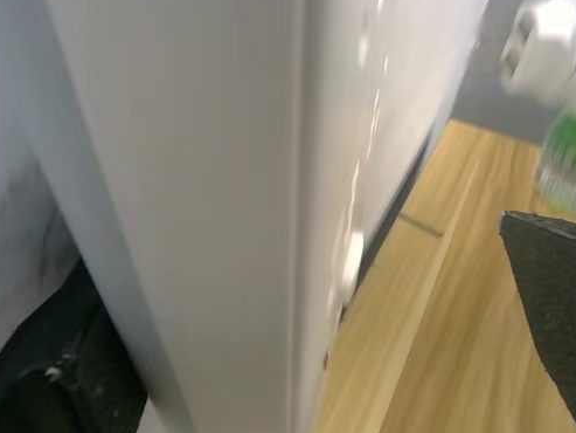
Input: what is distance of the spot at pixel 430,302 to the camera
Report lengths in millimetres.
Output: 365 mm
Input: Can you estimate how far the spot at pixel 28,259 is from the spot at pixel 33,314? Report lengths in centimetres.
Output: 1.1 cm
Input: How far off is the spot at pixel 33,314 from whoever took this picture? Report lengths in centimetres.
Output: 6.8 cm
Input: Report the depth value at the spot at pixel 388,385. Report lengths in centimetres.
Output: 31.5 cm
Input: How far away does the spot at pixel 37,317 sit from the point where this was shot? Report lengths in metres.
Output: 0.067 m
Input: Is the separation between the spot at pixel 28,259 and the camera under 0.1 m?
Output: Yes
